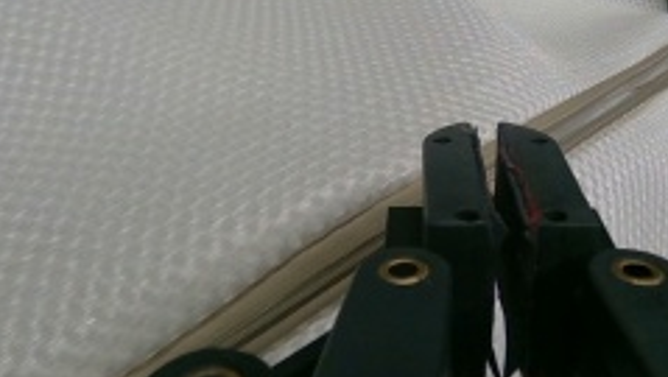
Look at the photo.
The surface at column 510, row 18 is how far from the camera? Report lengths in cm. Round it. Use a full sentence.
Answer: The surface at column 510, row 18 sits 28 cm from the camera.
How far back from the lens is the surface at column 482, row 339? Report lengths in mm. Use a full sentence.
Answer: The surface at column 482, row 339 sits 81 mm from the camera.
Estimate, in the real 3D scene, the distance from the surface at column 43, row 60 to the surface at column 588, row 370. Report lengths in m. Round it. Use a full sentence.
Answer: The straight-line distance between the surface at column 43, row 60 and the surface at column 588, row 370 is 0.18 m.
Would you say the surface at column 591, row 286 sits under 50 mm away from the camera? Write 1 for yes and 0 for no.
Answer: 0
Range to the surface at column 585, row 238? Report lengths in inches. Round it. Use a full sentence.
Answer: From where the picture was taken, the surface at column 585, row 238 is about 3 in away.
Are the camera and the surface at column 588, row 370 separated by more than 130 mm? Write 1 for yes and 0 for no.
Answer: 0
